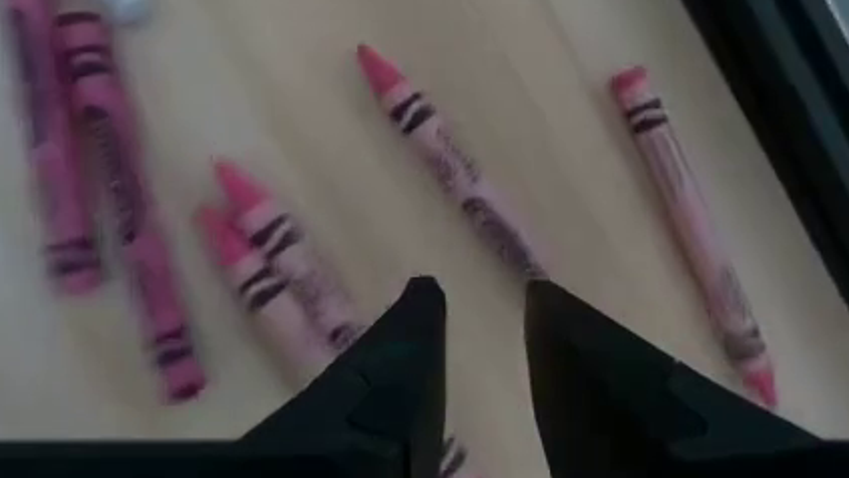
In a per-half count of items, which half's total, left or right, does the magenta crayon at (103, 107) not add to?
right
If you convert top-origin pixel y to y-up coordinates using y' = height - y, which has the larger y', the magenta crayon at (103, 107) or the pink crayon at (71, 256)?
the magenta crayon
If this photo were rotated a quarter turn clockwise, which part would the magenta crayon at (103, 107) end up in, bottom or top?
top
